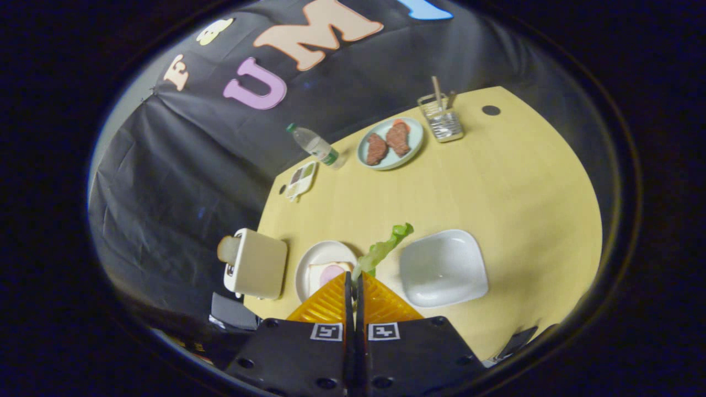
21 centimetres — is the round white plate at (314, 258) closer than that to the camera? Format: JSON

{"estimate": false}

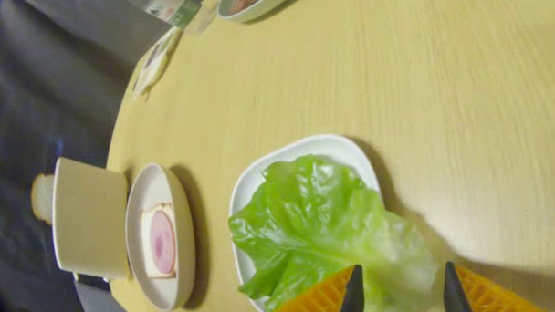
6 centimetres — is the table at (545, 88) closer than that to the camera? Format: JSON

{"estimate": false}

